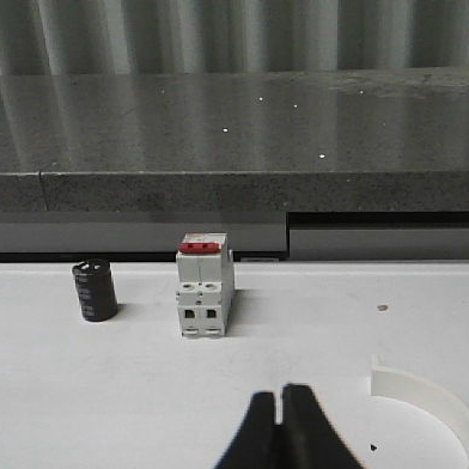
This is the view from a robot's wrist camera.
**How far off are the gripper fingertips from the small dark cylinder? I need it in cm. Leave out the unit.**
39.8

